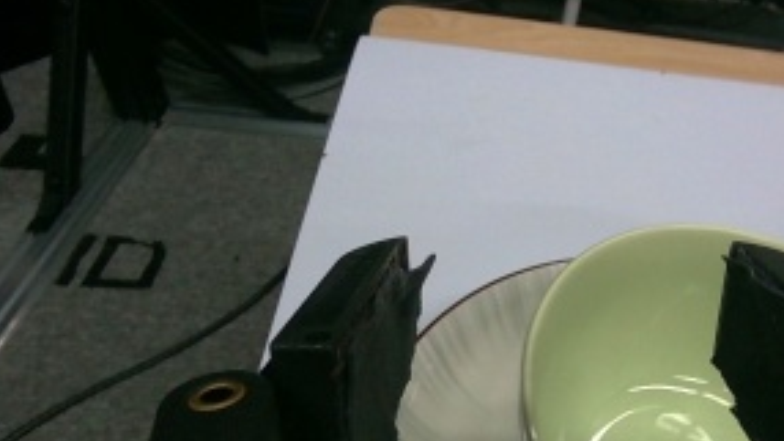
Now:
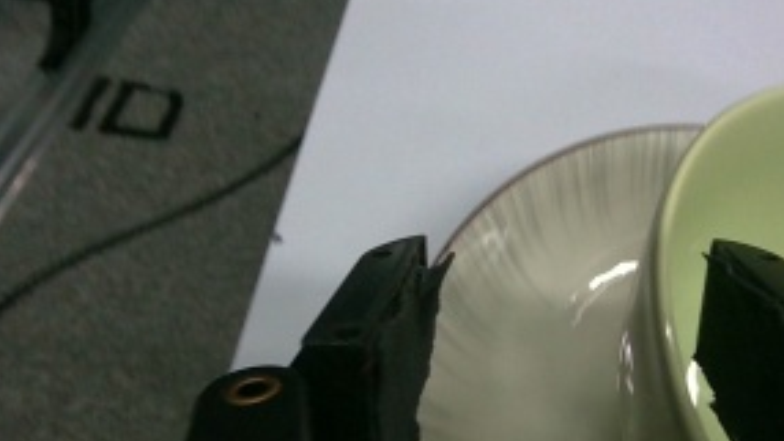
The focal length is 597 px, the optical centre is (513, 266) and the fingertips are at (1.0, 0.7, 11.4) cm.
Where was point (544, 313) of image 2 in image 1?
[479, 419]
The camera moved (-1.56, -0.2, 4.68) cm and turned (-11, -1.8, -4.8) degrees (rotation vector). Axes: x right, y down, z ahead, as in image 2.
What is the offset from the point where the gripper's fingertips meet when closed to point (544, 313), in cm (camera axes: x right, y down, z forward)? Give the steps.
Match in image 1: (479, 419)
Lens distortion: small
With the camera's turn undone = (479, 419) rotated by (11, 1.8, 4.8) degrees = (491, 299)
Shift in x = 491 - 544 = -53 px
Pixels from centre = 491 - 513 = -22 px
Depth = (focal length * move right - pixels from centre * move ahead) / shift = (597 * (-1.56) - (-22) * 4.68) / (-53) = (-931.32 - (-102.96)) / (-53) = -828.36 / (-53) = 15.6 cm
Right of the camera = (x - centre x) * depth / focal length = (544 - 513) * 15.6 / 597 = 0.8 cm
Down from the camera = (y - centre y) * depth / focal length = (313 - 266) * 15.6 / 597 = 1.2 cm
From the fingertips = (right, down, depth) - fingertips = (0.8, 1.2, 15.6) - (1.0, 0.7, 11.4) = (-0.2, 0.5, 4.2) cm
Would the fingertips close on that exact spot? no
